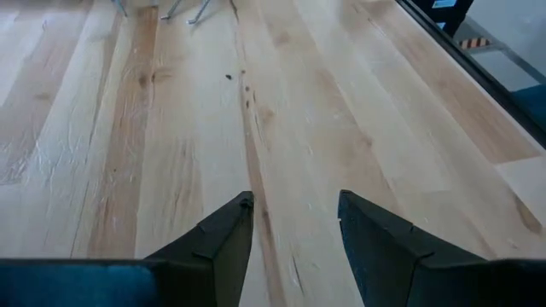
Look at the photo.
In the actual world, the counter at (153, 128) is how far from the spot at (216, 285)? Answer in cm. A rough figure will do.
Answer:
approximately 20 centimetres
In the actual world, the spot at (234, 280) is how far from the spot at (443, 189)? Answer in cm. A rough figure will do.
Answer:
approximately 18 centimetres
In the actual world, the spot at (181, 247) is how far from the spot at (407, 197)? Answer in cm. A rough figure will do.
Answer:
approximately 18 centimetres
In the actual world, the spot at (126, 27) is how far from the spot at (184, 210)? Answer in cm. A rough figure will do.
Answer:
approximately 27 centimetres
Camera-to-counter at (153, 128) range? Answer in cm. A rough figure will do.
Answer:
approximately 23 centimetres
